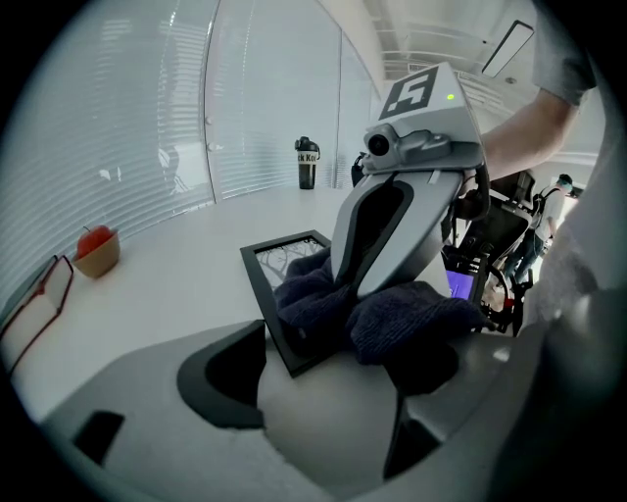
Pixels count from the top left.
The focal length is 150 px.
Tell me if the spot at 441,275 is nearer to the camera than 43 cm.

yes

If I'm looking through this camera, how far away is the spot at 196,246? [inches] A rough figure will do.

9 in

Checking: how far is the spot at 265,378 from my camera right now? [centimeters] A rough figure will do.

8 cm

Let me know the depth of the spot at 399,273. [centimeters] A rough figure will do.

9 cm

